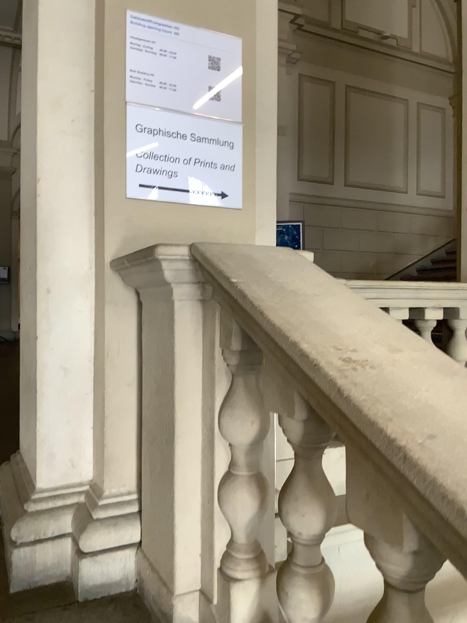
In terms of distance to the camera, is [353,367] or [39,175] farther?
[39,175]

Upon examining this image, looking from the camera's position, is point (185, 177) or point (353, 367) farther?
point (185, 177)

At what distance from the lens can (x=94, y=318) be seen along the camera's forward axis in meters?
1.78

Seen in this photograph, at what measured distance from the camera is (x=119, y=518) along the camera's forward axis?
1.60m

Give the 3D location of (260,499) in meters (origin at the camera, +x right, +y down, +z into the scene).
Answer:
(0.08, 0.55, 1.49)

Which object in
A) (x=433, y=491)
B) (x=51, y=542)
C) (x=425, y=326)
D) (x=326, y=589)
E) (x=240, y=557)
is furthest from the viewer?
(x=425, y=326)

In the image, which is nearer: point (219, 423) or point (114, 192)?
point (219, 423)

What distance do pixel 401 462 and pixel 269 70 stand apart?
6.03 feet

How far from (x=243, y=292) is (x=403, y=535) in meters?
0.50

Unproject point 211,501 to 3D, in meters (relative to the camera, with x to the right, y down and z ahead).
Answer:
(-0.05, 0.50, 1.31)

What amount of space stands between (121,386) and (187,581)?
1.99 feet

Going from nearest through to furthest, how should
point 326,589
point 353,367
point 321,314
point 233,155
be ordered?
point 353,367 → point 321,314 → point 326,589 → point 233,155

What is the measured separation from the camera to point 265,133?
81.0 inches

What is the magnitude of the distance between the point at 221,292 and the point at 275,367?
0.65ft

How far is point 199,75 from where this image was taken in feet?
5.88

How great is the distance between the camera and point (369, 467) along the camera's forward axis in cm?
76

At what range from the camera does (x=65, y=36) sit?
68.6 inches

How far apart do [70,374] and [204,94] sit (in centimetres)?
106

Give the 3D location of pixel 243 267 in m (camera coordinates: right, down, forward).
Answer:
(0.02, -0.08, 1.12)

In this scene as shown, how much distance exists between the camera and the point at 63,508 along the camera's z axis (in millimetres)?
1656

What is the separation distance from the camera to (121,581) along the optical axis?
1585mm

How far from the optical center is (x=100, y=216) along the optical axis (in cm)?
177

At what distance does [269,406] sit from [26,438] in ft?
3.35
